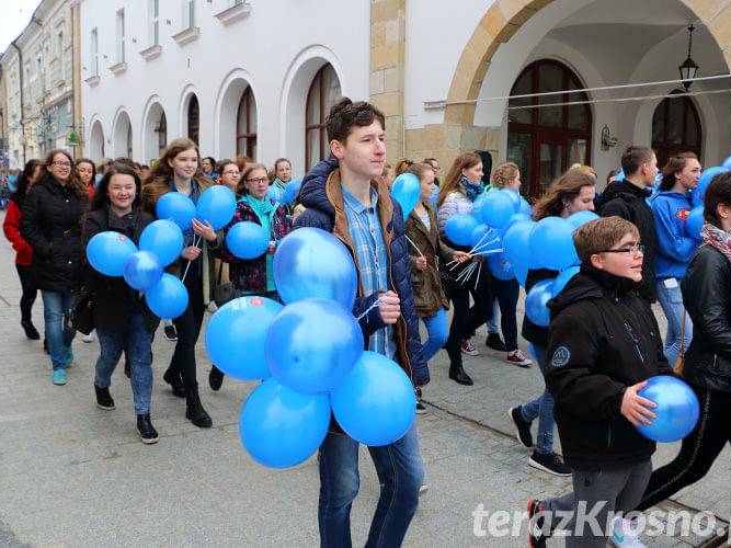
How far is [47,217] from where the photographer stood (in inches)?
210

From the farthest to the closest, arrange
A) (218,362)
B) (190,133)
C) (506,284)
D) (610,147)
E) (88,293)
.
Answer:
(190,133), (610,147), (506,284), (88,293), (218,362)

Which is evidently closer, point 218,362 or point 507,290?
point 218,362

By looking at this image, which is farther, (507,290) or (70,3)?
(70,3)

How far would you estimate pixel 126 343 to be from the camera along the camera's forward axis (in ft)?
14.6

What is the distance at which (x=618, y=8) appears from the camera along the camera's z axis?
1101 centimetres

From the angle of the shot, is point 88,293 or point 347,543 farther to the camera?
point 88,293

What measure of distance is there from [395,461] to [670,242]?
11.3ft

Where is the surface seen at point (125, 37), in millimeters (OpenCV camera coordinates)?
(-7798, -7673, 21398)

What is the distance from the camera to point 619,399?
7.56 feet

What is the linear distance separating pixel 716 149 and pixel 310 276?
17385mm

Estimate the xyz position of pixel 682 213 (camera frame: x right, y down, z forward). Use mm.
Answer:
(2348, -451, 4920)

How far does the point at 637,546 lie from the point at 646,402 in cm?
94

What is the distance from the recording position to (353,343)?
1.88 meters

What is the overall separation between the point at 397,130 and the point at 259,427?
29.5 feet

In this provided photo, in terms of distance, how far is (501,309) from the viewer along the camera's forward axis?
602cm

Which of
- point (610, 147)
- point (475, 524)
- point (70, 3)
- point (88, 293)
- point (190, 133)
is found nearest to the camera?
point (475, 524)

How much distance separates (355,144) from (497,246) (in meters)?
3.06

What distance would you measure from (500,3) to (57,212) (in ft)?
21.0

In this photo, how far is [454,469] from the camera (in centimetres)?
385

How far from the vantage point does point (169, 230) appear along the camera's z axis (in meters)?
4.22

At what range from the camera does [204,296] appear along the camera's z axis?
4.84 metres

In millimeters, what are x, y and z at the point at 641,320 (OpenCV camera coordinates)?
(1046, 176, 2514)
